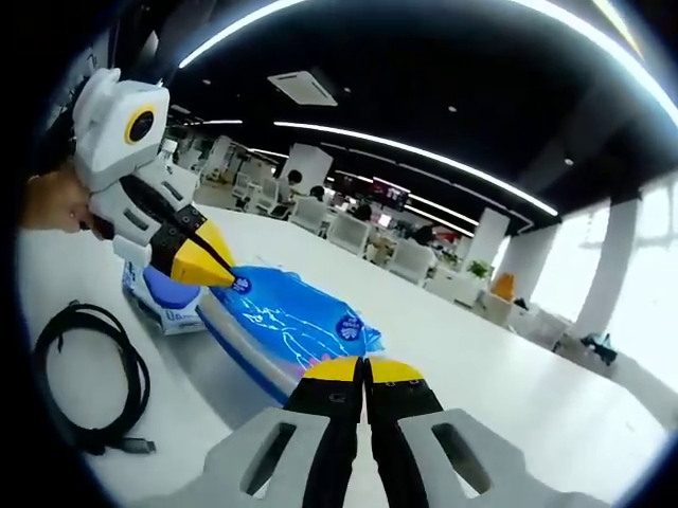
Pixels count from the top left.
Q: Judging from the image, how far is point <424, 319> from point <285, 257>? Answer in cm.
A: It comes to 39 cm.
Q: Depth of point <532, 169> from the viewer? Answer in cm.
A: Roughly 259 cm from the viewpoint.
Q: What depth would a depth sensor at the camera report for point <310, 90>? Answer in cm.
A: Maybe 273 cm.
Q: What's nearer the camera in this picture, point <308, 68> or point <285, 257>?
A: Point <285, 257> is closer.
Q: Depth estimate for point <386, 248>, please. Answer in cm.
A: 308 cm, roughly.
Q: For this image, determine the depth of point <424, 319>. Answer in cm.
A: Around 55 cm.
